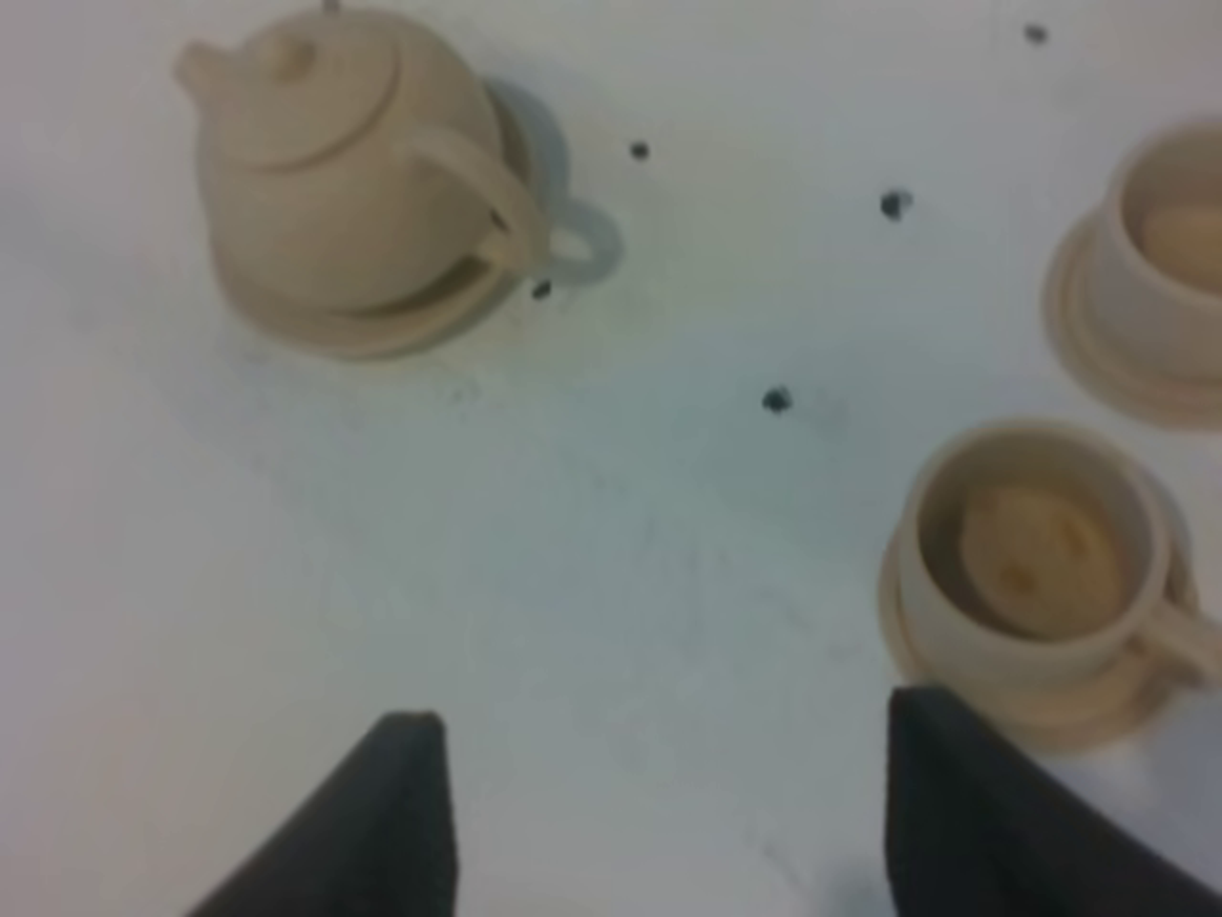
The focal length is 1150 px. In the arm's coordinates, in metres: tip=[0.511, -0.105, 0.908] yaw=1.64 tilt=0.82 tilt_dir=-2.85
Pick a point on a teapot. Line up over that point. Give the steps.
Teapot: at (327, 161)
Where the gripper would land: (801, 875)
Gap right in the picture: about -0.104 m
Gap up in the picture: about 0.176 m
Picture right, in the arm's axes = (cos(yaw), sin(yaw)) = (cos(1.64), sin(1.64)) = (-0.069, 0.998)
Picture up, in the arm's axes = (-sin(yaw), cos(yaw)) = (-0.998, -0.069)
Move = gap right * picture right + gap up * picture up = -0.104 * (-0.069, 0.998) + 0.176 * (-0.998, -0.069) = (-0.168, -0.116) m
Goal = tip + move = (0.511, -0.105) + (-0.168, -0.116) = (0.343, -0.221) m
Distance to move = sqrt((-0.168)^2 + (-0.116)^2) = 0.204 m
Already lined up (within 0.02 m)? 0.204 >= 0.02, so no
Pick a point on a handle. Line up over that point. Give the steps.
Handle: at (487, 191)
Where the gripper would land: (801, 875)
Gap right in the picture: about -0.065 m
Gap up in the picture: about 0.168 m
Picture right, in the arm's axes = (cos(yaw), sin(yaw)) = (cos(1.64), sin(1.64)) = (-0.069, 0.998)
Picture up, in the arm's axes = (-sin(yaw), cos(yaw)) = (-0.998, -0.069)
Move = gap right * picture right + gap up * picture up = -0.065 * (-0.069, 0.998) + 0.168 * (-0.998, -0.069) = (-0.163, -0.076) m
Goal = tip + move = (0.511, -0.105) + (-0.163, -0.076) = (0.348, -0.181) m
Distance to move = sqrt((-0.163)^2 + (-0.076)^2) = 0.180 m
Already lined up (within 0.02 m)? 0.180 >= 0.02, so no
